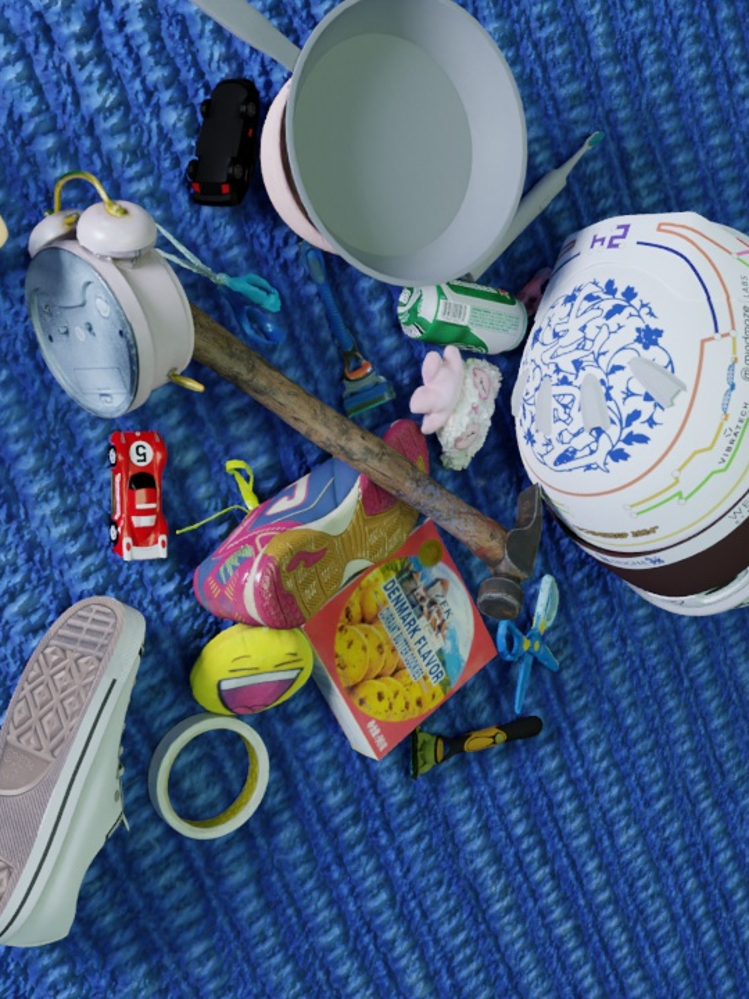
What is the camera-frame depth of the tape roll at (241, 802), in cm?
96.3
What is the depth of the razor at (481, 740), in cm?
109.6
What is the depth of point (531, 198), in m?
1.05
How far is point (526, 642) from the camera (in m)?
1.09
